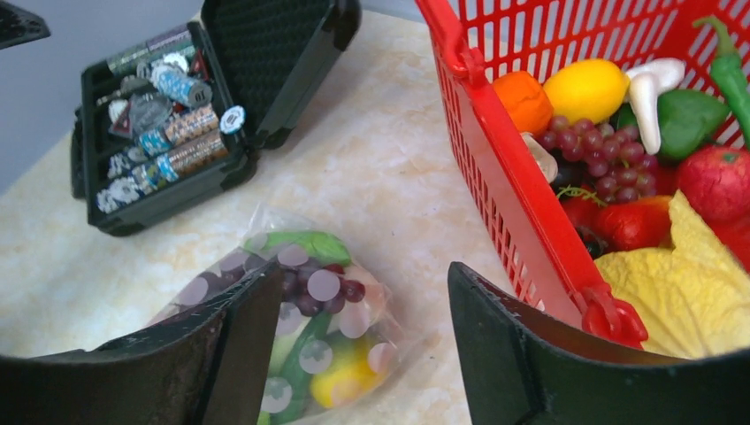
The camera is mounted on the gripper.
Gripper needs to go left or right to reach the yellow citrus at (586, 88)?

right

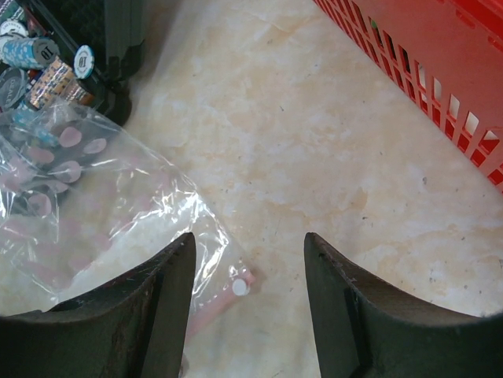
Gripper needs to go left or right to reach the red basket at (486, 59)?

right

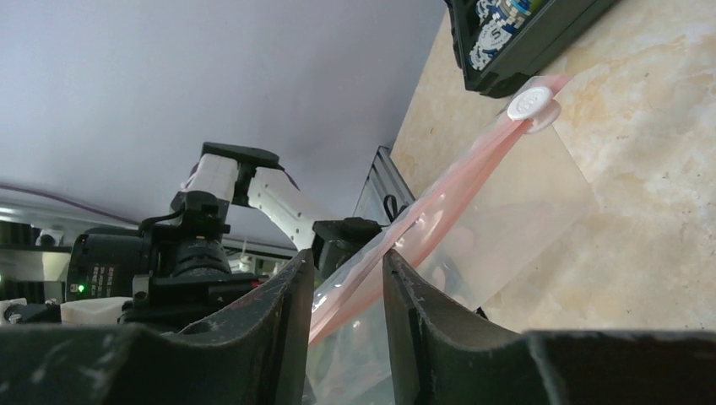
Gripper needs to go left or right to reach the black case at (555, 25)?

right

